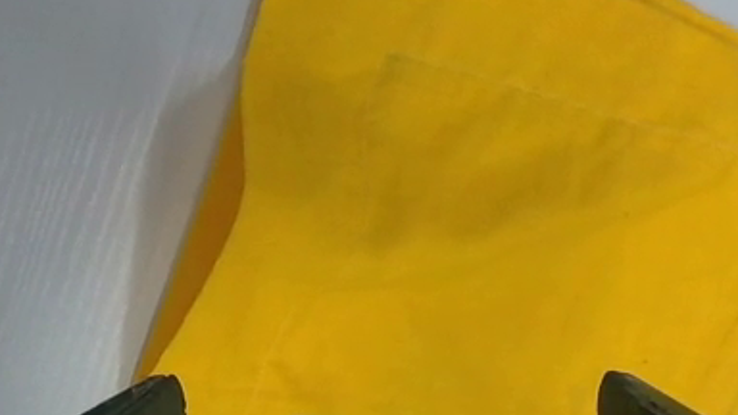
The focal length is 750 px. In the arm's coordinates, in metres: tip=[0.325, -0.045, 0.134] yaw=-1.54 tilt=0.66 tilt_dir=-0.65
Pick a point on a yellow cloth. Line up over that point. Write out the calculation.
Yellow cloth: at (508, 177)
Spot straight below the gripper: (233, 237)
Error right in the picture ≈ 0.105 m
Error up in the picture ≈ 0.010 m
Picture right, in the arm's axes = (cos(yaw), sin(yaw)) = (cos(-1.54), sin(-1.54)) = (0.031, -1.000)
Picture up, in the arm's axes = (-sin(yaw), cos(yaw)) = (1.000, 0.031)
Move = error right · picture right + error up · picture up = 0.105 · (0.031, -1.000) + 0.010 · (1.000, 0.031) = (0.013, -0.105) m
Target = tip + move = (0.325, -0.045) + (0.013, -0.105) = (0.338, -0.150) m
Length of the move = √(0.013² + (-0.105)²) = 0.106 m
Lined up to begin with (within 0.02 m)? 0.106 ≥ 0.02, so no
